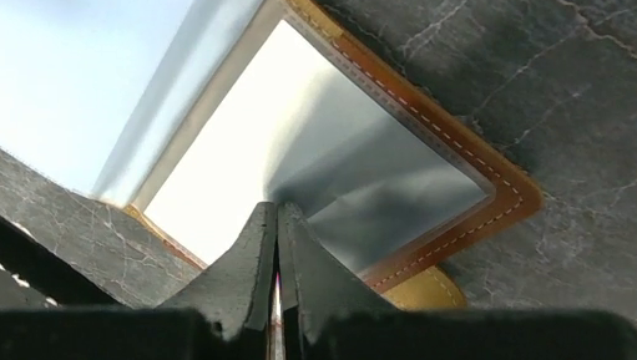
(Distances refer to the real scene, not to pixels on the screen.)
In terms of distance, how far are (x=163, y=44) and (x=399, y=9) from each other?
54mm

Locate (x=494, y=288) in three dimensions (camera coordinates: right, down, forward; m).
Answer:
(0.048, 0.029, 0.151)

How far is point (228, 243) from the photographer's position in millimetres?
164

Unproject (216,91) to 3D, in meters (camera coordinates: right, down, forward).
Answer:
(-0.025, -0.022, 0.130)

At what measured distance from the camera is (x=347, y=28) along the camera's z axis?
11.4cm

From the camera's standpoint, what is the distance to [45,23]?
5.06 inches

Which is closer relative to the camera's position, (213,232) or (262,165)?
(262,165)

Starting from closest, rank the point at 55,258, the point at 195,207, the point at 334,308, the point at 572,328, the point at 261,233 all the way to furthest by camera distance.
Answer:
the point at 572,328 → the point at 334,308 → the point at 261,233 → the point at 195,207 → the point at 55,258

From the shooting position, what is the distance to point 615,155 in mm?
116

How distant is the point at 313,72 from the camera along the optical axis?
119 millimetres

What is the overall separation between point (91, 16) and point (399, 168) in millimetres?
82

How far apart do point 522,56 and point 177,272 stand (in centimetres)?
13.8

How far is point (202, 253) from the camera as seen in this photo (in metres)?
0.171

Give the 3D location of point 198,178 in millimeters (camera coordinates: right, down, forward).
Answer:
(-34, 0, 150)

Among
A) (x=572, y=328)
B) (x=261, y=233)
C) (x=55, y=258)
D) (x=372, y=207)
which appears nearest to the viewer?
(x=572, y=328)

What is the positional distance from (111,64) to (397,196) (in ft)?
0.256

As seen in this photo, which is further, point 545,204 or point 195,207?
point 195,207

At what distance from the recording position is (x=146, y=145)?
0.147 m

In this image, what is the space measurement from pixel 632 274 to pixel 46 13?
0.512 feet

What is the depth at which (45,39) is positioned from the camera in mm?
132

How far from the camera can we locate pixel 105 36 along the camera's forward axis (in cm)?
12.6

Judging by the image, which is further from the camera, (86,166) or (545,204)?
(86,166)

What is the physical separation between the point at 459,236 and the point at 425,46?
4.9 centimetres
